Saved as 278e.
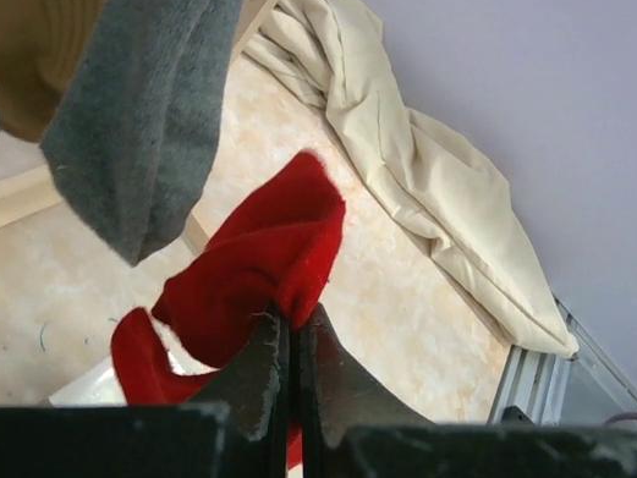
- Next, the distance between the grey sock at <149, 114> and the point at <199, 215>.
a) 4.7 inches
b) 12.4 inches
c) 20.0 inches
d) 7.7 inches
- b
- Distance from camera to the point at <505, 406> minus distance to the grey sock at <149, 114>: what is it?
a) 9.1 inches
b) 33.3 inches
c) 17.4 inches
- c
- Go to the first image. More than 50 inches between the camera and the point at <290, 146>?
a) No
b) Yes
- a
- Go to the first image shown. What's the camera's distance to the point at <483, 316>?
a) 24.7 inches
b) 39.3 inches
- a
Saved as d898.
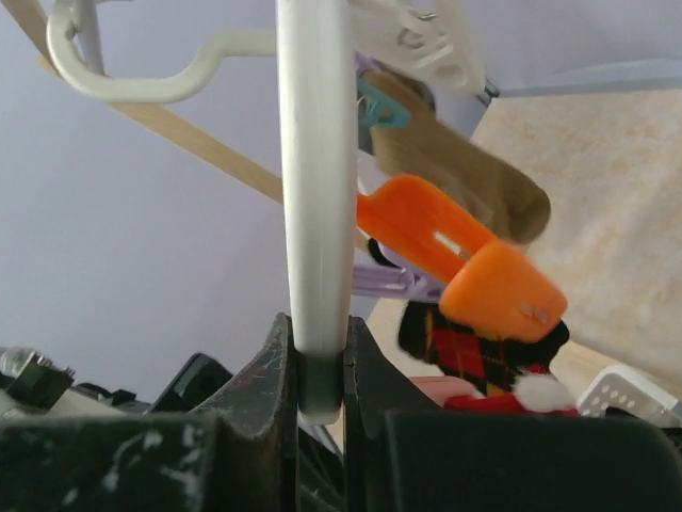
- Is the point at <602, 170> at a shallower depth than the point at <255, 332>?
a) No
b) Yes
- b
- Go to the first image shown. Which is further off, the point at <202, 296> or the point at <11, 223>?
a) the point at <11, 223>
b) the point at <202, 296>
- a
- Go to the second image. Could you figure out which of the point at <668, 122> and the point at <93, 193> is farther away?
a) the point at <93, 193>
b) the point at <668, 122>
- a
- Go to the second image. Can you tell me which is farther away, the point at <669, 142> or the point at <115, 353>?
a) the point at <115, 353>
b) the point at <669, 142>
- a
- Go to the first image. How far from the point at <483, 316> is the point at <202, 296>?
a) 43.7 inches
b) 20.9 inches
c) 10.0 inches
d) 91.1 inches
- b
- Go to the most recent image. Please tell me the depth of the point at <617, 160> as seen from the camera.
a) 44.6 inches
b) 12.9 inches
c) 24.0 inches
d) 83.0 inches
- c
